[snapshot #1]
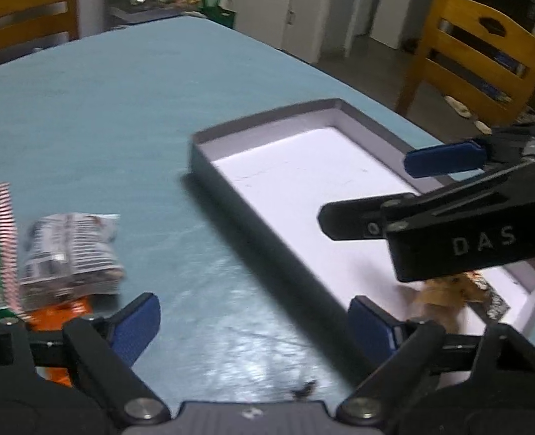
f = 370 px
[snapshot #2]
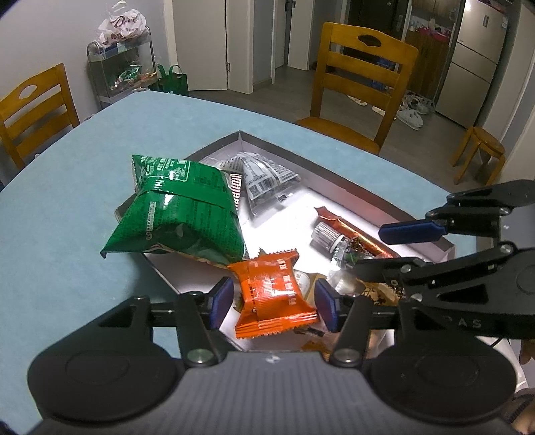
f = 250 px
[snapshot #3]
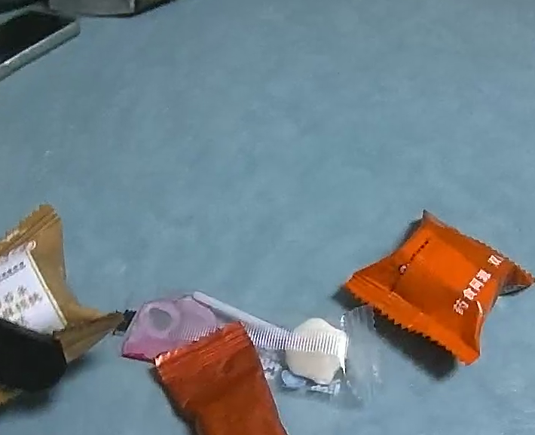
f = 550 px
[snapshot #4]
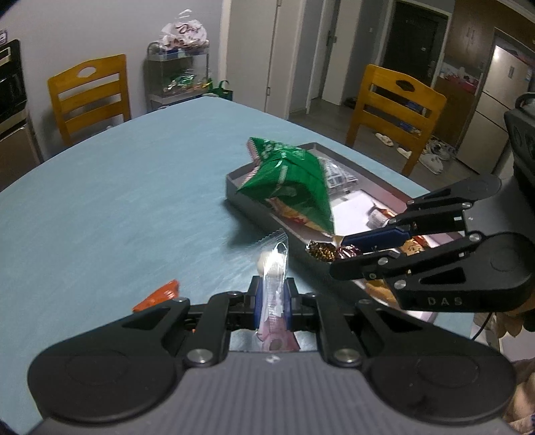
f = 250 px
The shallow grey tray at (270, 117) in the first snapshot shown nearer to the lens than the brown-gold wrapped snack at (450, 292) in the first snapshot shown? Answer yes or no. no
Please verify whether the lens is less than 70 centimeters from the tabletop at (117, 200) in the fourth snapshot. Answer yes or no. yes
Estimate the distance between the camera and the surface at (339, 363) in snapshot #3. about 18.3 centimeters
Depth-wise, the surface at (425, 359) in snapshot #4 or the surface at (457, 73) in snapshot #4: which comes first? the surface at (425, 359) in snapshot #4
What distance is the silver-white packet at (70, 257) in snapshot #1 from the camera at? about 22.4 centimeters
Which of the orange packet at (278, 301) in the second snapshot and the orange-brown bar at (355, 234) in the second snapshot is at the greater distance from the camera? the orange-brown bar
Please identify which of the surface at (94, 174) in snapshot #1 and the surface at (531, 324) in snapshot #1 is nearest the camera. the surface at (531, 324) in snapshot #1
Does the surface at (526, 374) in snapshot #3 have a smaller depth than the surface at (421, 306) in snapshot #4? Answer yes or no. no
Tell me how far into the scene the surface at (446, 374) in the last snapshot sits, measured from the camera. about 4.2 centimeters
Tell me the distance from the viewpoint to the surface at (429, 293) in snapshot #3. about 19.5 centimeters
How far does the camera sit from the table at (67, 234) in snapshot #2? about 24.2 centimeters
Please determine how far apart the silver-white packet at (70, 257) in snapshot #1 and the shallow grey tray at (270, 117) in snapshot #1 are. about 24.3 centimeters
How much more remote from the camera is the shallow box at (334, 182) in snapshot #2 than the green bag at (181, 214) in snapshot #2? about 9.5 centimeters
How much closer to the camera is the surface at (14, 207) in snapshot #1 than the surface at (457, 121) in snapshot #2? 212.8 centimeters
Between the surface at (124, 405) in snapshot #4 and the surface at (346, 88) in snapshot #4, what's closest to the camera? the surface at (124, 405) in snapshot #4
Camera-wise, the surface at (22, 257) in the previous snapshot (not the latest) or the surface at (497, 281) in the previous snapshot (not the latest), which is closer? the surface at (22, 257) in the previous snapshot (not the latest)
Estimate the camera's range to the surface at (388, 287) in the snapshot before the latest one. about 20.5 centimeters
